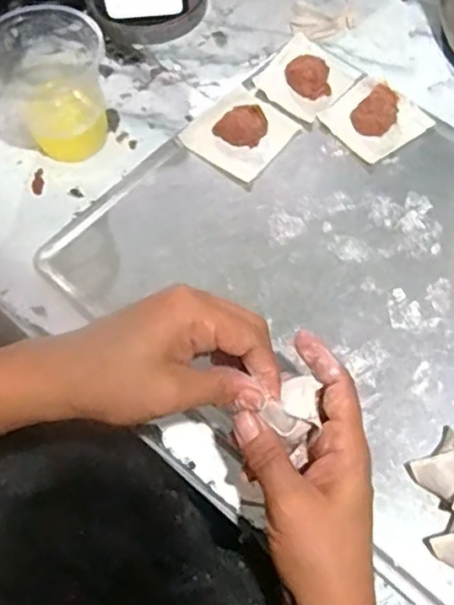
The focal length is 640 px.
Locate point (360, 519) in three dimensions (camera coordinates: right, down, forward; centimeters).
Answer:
(6.8, 10.9, 31.9)

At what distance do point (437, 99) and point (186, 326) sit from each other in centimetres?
38.0

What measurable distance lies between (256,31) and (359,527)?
479 mm

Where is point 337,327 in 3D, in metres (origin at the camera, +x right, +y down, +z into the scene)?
(0.082, 0.018, 0.464)

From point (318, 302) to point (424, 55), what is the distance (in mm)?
293

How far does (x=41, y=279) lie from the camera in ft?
1.643

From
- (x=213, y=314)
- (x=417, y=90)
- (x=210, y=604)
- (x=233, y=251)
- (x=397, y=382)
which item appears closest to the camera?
(x=213, y=314)

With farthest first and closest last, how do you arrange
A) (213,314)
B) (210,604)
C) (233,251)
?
1. (233,251)
2. (210,604)
3. (213,314)

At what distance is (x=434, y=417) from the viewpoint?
43.4 centimetres

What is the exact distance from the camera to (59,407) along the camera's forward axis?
1.057 ft

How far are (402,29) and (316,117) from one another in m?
0.153

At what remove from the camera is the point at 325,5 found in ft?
2.057

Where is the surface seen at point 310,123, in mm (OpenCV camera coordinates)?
(74, -157, 547)

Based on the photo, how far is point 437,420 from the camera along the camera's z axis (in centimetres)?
43.3

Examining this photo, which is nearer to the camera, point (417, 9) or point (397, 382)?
point (397, 382)

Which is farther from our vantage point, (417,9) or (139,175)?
(417,9)

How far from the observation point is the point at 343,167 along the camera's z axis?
1.738 ft

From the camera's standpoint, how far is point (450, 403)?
438 millimetres

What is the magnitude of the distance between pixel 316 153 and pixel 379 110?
0.229 feet

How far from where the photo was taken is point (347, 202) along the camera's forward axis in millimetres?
517

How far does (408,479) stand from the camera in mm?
416

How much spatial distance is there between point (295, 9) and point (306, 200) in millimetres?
238

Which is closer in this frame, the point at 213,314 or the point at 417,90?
the point at 213,314
